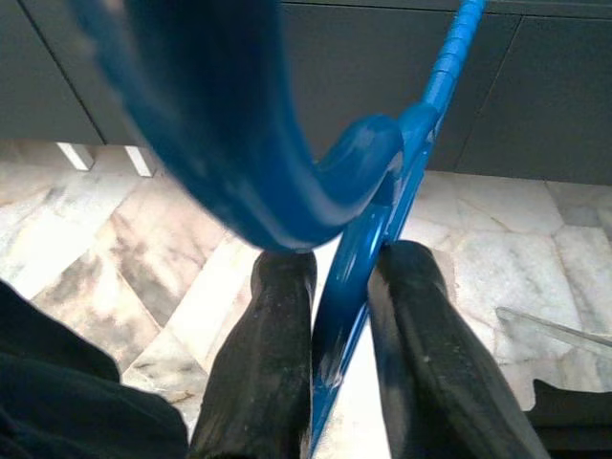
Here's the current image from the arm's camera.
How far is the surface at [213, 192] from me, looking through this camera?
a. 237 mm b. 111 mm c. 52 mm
c.

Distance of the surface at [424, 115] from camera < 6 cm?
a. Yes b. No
b.

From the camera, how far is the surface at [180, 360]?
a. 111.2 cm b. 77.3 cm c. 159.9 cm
b.

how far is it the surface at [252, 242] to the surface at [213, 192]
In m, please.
0.012 m

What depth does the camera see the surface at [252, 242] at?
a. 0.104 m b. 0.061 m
b.

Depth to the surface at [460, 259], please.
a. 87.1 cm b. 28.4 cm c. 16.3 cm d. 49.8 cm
a.

